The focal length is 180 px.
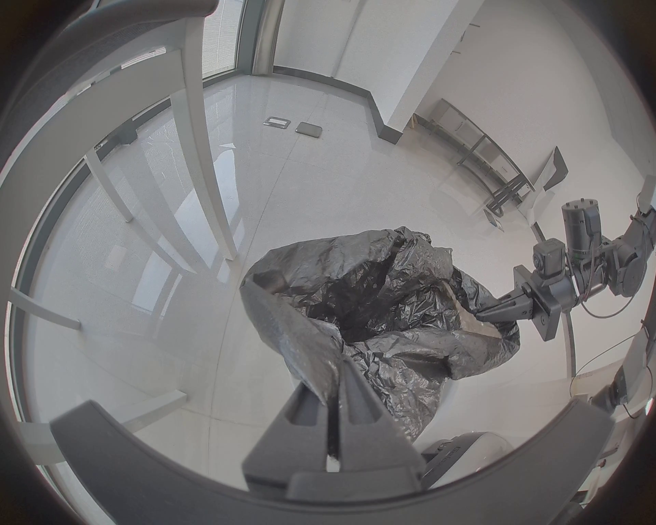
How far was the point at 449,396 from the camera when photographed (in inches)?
15.43

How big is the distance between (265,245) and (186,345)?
0.964ft

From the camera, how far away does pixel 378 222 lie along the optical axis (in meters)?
0.591

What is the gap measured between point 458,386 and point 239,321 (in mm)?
670

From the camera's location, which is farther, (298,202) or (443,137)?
(443,137)

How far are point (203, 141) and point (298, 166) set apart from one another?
0.506m

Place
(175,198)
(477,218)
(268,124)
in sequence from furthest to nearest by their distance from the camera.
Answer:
(477,218) → (268,124) → (175,198)

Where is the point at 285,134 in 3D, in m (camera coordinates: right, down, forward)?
(-0.199, -0.596, 0.685)

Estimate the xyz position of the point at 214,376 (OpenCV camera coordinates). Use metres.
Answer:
(-0.227, 0.224, 0.276)

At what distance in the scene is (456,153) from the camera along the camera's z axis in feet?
5.329

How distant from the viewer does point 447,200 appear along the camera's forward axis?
876mm

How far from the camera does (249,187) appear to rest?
497 millimetres

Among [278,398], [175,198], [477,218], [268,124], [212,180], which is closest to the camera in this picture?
[212,180]

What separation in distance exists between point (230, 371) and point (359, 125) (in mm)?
1390

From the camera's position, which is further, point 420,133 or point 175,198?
point 420,133

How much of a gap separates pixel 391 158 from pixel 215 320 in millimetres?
1069

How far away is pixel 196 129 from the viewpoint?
0.428 ft

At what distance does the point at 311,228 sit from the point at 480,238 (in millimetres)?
1013

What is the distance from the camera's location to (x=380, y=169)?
0.765m

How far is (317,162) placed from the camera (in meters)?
0.645

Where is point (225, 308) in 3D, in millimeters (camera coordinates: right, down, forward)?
(-221, 97, 340)

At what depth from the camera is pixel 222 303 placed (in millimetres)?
343

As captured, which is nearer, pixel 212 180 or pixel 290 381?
pixel 212 180
